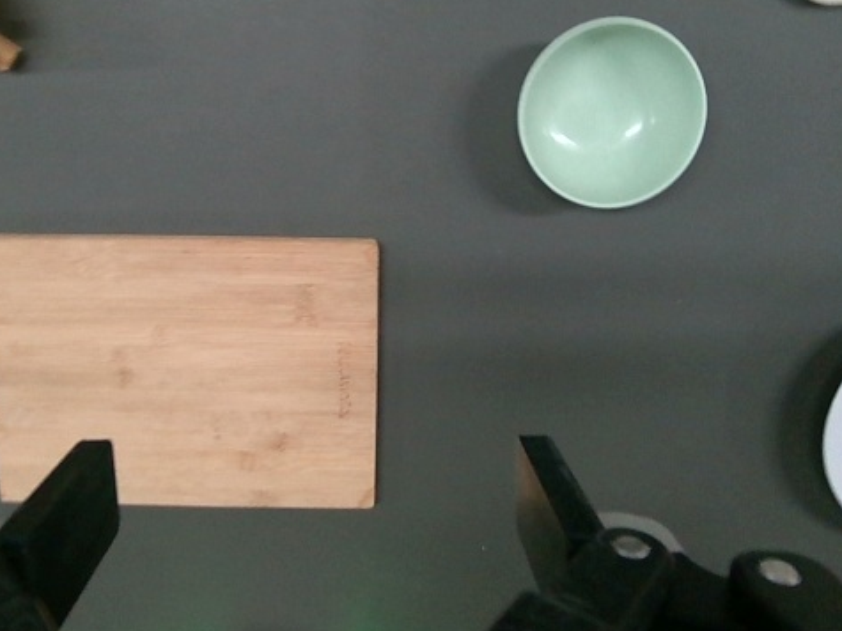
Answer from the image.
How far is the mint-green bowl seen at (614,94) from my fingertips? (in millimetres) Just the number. 448
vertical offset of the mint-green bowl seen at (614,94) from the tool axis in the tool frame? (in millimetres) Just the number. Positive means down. -128
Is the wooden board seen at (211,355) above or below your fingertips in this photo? above
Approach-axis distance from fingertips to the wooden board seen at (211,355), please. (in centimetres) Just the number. 40.2
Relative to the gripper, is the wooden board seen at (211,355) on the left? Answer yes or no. yes
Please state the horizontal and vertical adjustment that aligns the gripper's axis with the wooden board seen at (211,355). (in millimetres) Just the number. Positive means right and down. [-115, 84]
